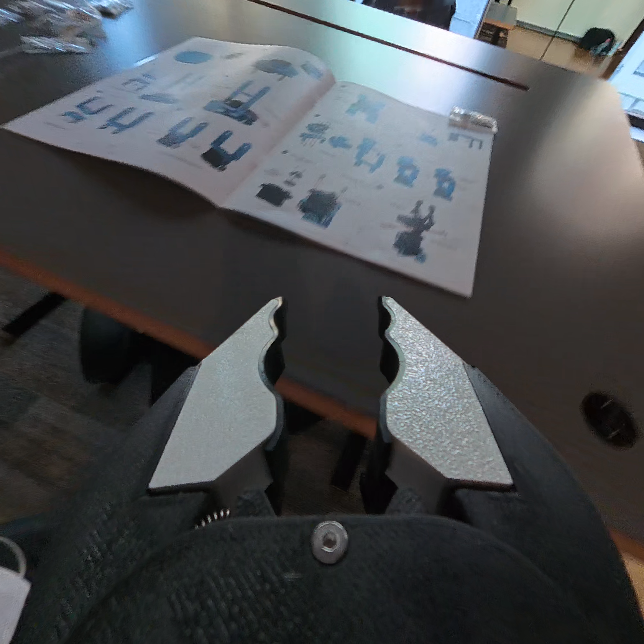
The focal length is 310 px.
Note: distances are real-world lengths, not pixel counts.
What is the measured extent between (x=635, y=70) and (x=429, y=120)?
3639 millimetres

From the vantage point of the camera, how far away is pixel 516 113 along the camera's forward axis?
41.8 centimetres

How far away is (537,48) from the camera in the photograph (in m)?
3.70

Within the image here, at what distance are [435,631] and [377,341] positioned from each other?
16.5 centimetres

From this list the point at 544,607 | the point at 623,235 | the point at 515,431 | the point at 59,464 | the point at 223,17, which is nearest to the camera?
the point at 544,607

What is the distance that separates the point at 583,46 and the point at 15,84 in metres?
5.84

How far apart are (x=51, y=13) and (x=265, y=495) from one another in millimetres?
636

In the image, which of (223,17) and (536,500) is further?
(223,17)

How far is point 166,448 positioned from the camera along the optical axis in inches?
2.77

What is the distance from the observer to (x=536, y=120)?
16.29 inches

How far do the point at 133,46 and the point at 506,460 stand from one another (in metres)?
0.56

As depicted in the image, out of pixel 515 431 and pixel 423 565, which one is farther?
pixel 515 431

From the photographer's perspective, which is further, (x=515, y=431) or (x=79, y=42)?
(x=79, y=42)

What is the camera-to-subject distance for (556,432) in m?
0.18

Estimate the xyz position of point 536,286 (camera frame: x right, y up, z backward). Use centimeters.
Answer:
(17.5, 2.8, -24.2)

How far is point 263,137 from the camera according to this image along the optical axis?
0.995ft

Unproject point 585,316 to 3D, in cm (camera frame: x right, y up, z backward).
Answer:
(20.6, 0.4, -23.1)

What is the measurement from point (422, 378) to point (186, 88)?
1.309 ft

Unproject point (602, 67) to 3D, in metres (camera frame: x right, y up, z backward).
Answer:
(3.403, 3.059, -3.619)

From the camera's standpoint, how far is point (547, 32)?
382.7cm

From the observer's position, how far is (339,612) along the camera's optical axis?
0.138 feet

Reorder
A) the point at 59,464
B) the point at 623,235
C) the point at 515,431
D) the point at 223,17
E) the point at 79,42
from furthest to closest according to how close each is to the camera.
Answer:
the point at 59,464 > the point at 223,17 > the point at 79,42 > the point at 623,235 > the point at 515,431

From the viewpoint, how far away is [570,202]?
12.32 inches
